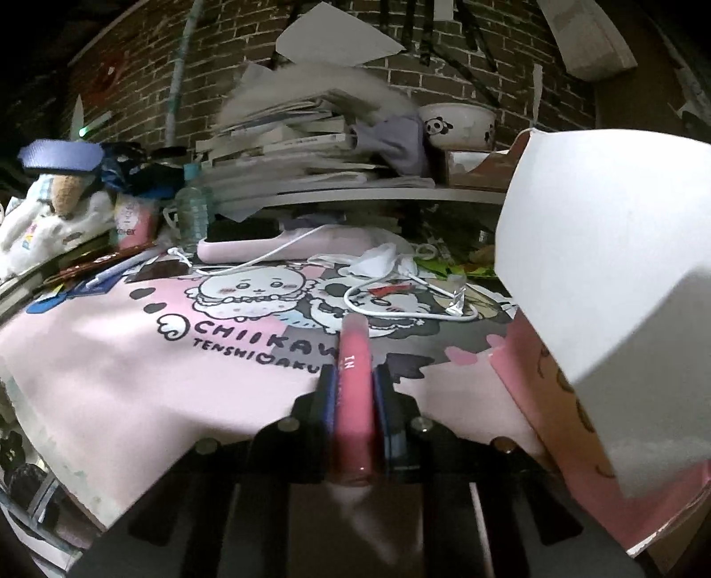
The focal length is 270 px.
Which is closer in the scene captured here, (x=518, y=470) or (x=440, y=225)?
(x=518, y=470)

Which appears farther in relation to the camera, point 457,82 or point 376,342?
point 457,82

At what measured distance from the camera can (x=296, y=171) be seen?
0.303m

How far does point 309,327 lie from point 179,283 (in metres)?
0.150

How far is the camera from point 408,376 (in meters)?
0.144

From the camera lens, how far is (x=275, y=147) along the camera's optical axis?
32.3cm

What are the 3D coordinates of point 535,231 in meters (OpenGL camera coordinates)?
(0.063, 0.024, -0.078)

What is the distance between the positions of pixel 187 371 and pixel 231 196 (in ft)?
0.813

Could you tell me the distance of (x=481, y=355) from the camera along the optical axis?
16.3cm

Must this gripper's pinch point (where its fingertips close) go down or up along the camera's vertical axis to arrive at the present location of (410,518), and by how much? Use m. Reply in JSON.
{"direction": "down", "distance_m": 0.041}

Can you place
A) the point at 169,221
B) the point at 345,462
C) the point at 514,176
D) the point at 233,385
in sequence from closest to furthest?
the point at 345,462, the point at 514,176, the point at 233,385, the point at 169,221

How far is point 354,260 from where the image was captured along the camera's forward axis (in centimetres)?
28.5

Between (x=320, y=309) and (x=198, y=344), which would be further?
(x=320, y=309)

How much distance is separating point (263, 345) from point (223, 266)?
0.463ft

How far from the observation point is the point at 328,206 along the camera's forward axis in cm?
32.3

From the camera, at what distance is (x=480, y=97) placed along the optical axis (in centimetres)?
46.4

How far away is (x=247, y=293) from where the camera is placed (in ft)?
0.711

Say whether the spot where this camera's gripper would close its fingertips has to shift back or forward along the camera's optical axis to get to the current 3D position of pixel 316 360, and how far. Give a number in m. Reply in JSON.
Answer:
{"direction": "forward", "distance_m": 0.022}

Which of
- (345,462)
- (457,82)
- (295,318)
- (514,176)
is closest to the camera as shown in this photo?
(345,462)

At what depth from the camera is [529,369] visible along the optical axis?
0.393 feet

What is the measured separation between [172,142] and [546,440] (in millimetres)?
895

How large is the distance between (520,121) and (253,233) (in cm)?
66.7

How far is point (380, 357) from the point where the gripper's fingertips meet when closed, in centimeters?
3.2

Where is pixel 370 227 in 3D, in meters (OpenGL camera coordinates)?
(0.019, 0.091, -0.329)

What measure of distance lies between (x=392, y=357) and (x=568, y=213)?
123 mm

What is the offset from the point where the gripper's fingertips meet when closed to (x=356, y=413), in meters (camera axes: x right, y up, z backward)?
(-0.001, -0.007, 0.031)

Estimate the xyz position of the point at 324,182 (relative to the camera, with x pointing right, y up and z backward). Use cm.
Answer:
(-3.4, 13.1, -28.1)
